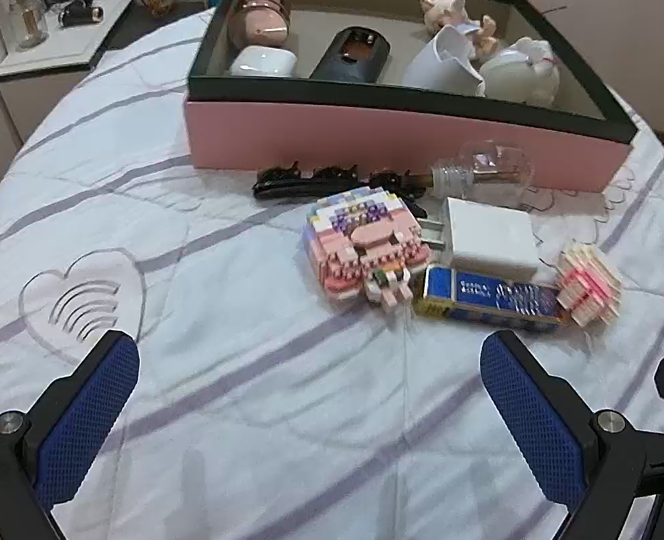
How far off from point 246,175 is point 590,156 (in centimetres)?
21.7

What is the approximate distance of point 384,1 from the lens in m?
0.337

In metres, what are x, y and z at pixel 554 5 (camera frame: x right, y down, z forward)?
(0.788, -0.860, 1.048)

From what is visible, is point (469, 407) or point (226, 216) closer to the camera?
point (469, 407)

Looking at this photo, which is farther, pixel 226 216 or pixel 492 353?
pixel 226 216

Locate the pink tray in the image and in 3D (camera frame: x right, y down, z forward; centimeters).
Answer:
(397,136), at (3.5, -6.9, 20.7)

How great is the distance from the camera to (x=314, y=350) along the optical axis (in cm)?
17.2

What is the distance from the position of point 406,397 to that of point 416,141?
12.9cm

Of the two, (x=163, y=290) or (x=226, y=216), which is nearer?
(x=163, y=290)

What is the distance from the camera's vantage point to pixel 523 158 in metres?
0.208

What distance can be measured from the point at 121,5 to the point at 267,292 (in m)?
1.117

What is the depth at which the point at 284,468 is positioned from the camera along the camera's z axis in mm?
144

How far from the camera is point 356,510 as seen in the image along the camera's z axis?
139mm

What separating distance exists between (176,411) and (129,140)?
16.4 centimetres

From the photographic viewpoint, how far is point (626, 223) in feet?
0.788

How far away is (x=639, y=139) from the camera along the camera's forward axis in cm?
30.4

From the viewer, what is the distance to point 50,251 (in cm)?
17.3

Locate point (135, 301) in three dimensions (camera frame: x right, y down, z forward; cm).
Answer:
(-8.7, 1.6, 17.0)
